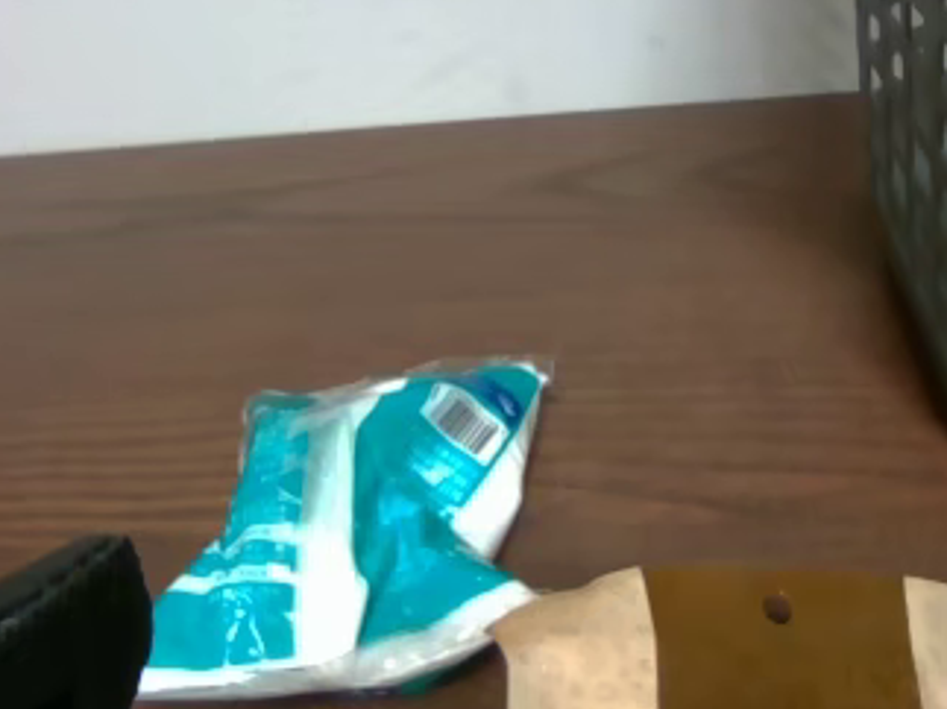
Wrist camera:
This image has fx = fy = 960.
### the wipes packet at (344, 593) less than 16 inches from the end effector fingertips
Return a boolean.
true

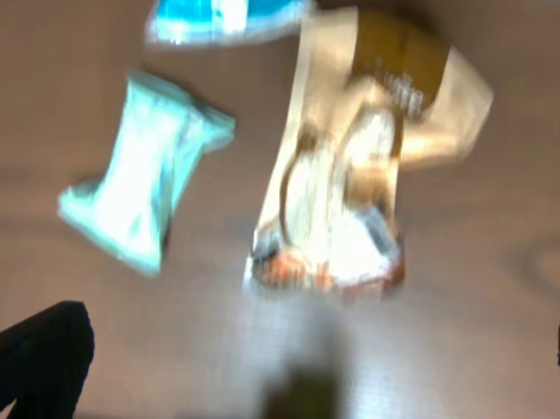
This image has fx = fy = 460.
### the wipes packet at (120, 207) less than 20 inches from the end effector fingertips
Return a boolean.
true

